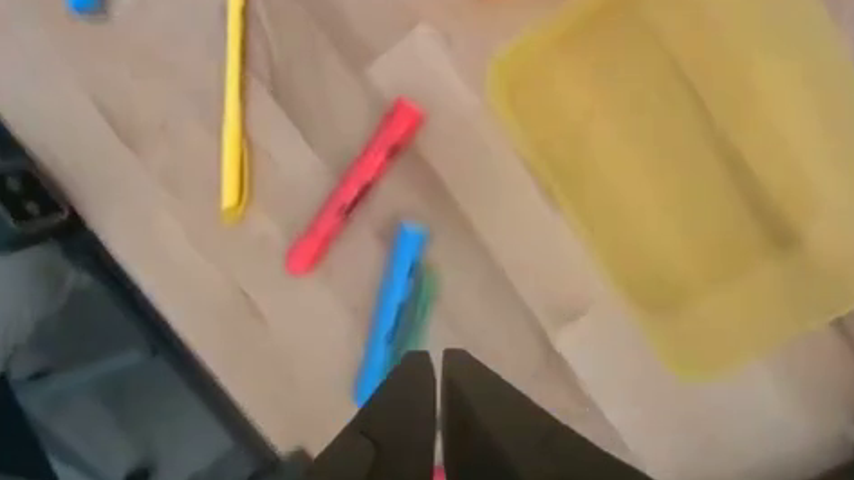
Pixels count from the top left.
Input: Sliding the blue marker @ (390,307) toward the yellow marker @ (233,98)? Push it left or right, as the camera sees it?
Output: left
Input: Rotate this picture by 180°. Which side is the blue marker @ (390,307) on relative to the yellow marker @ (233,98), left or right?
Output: left
